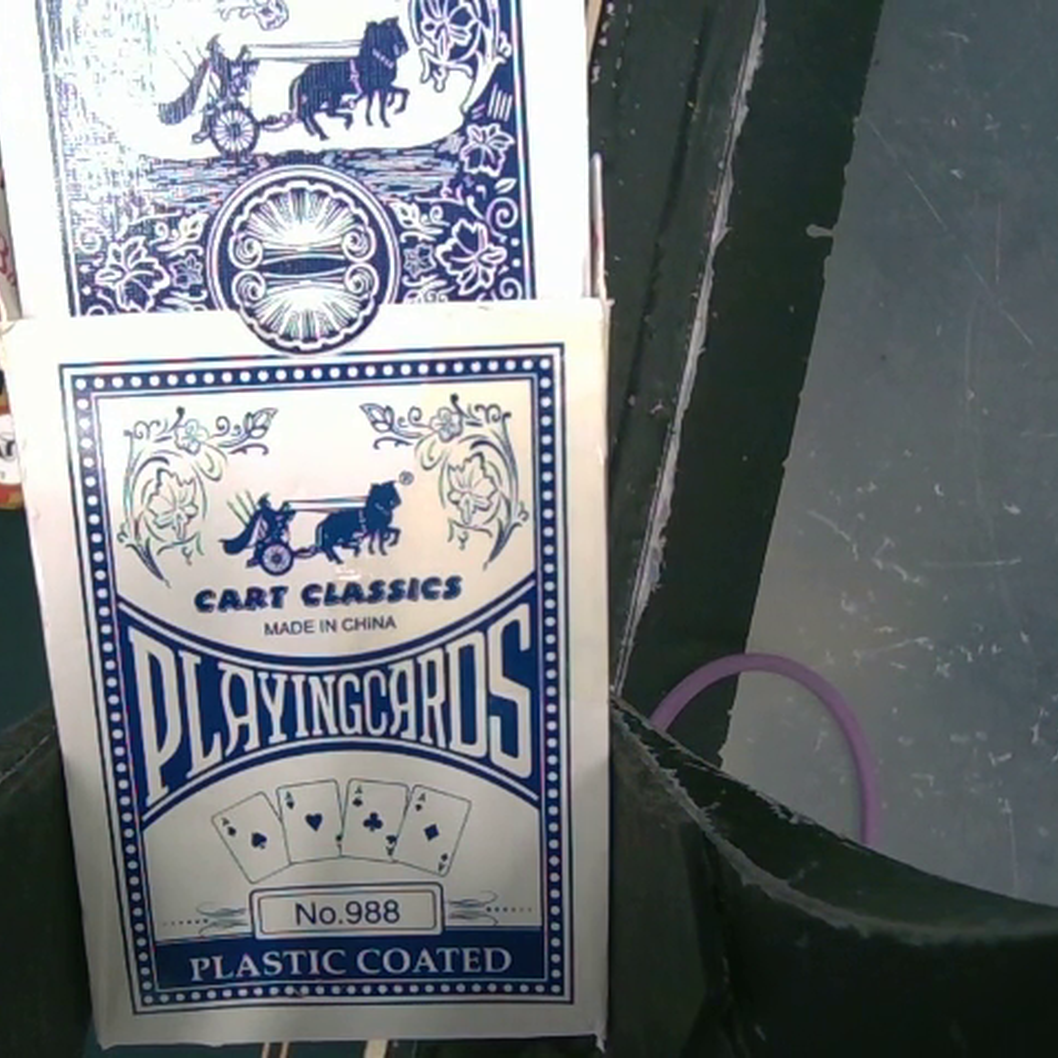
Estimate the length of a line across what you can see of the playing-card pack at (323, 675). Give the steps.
Actual span ≈ 6.2 cm
Edge pixels: (54, 684), (604, 666)
Span in pixels = sqrt((604 - 54)^2 + (684 - 666)^2) = 550 px
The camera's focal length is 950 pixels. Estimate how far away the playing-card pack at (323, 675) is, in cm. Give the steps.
Distance from the camera = focal length * actual span / span in pixels = 950 * 6.2 / 550 = 10.7 cm
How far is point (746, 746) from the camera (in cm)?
38.6
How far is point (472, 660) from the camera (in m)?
0.106
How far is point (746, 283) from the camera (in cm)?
38.3
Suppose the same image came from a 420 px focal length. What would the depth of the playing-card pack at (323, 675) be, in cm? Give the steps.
Distance from the camera = focal length * actual span / span in pixels = 420 * 6.2 / 550 = 4.7 cm
